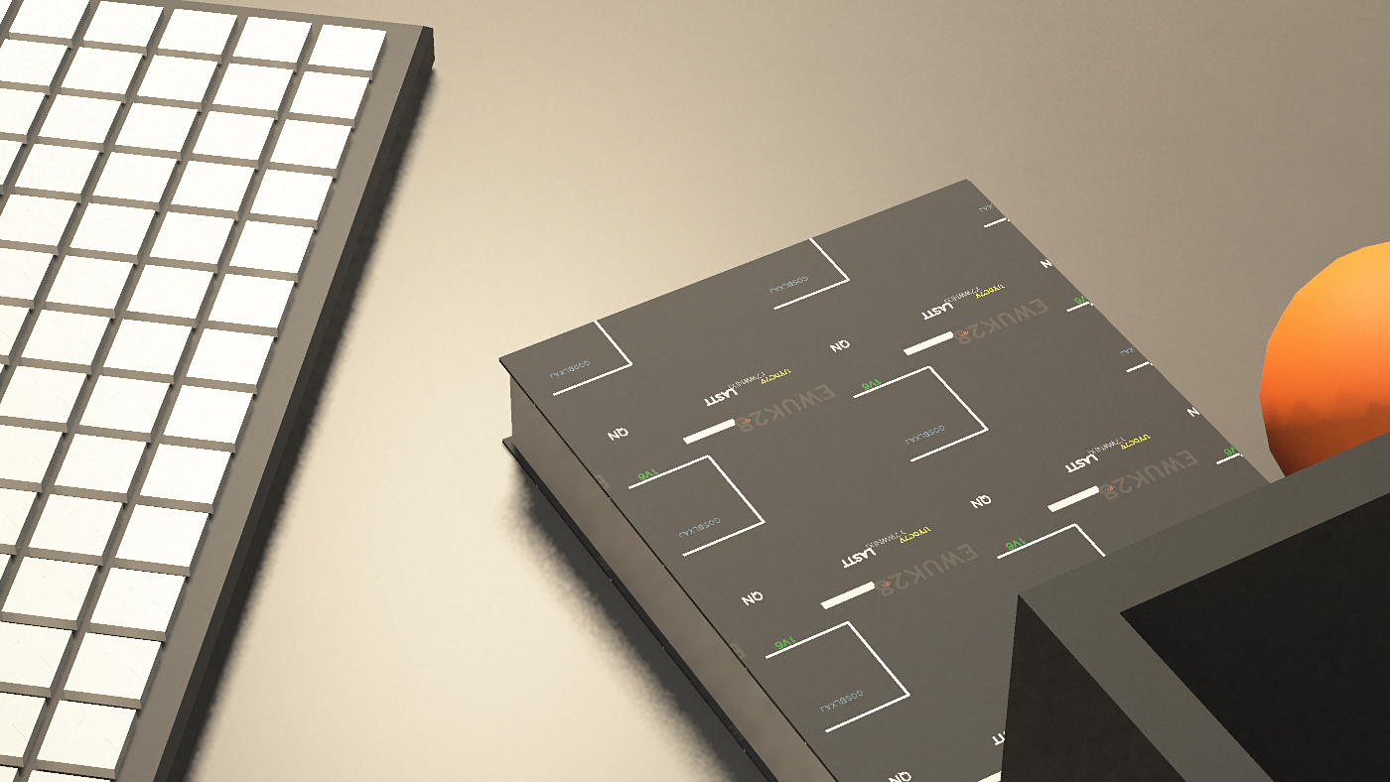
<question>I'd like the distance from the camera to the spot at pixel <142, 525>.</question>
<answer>77.6 cm</answer>
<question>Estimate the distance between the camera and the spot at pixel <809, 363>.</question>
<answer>80.1 cm</answer>
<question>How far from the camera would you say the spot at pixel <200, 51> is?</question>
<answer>89.6 cm</answer>
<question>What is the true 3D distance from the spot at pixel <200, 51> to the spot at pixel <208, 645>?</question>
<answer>19.6 cm</answer>
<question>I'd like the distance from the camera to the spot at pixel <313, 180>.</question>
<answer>86.0 cm</answer>
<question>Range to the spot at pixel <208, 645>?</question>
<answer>75.7 cm</answer>
